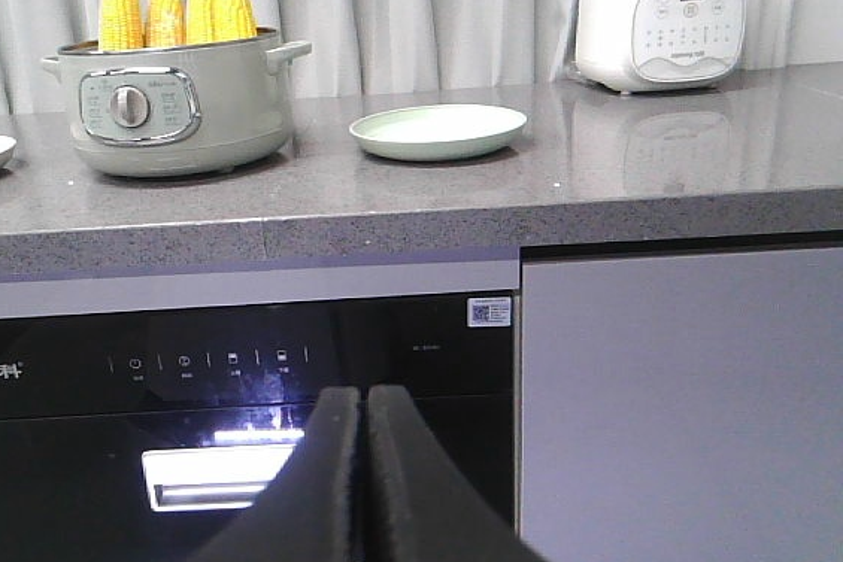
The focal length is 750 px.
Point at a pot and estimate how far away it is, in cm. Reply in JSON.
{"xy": [194, 108], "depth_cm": 73.2}
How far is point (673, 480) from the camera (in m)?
0.76
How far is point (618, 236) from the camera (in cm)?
64.3
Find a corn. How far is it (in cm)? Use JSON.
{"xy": [121, 27], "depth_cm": 84.0}
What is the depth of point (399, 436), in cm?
9.9
